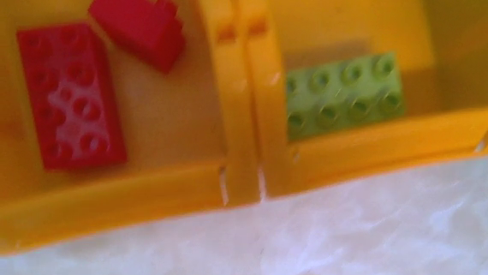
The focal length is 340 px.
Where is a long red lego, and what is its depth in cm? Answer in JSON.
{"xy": [65, 62], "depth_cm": 15.1}
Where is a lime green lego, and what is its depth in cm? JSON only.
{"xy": [354, 92], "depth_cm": 16.1}
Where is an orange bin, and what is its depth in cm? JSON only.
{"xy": [204, 127], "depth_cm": 17.6}
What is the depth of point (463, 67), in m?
0.17
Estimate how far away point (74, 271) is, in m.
0.17
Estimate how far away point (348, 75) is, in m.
0.16
